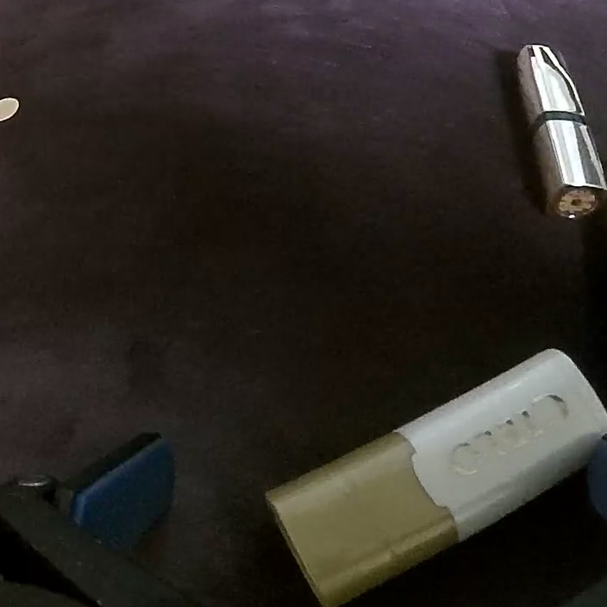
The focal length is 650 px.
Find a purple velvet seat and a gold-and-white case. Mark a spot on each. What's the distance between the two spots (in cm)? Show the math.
Purple velvet seat: pixel (251, 212), depth ≈ 18.5 cm
Gold-and-white case: pixel (441, 479), depth ≈ 13.6 cm
Offset across the image ≈ 8.2 cm
Depth offset = 18.5 − 13.6 = 4.9 cm
Straight-line distance = √(offset across the image² + depth offset²) = √(8.2² + 4.9²) = 9.6 cm
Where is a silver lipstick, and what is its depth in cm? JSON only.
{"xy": [561, 134], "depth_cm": 20.0}
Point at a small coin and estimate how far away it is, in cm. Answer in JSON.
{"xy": [3, 109], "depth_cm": 19.3}
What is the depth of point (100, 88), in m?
0.20
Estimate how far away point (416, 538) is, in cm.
13.1
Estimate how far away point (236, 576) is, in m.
0.14
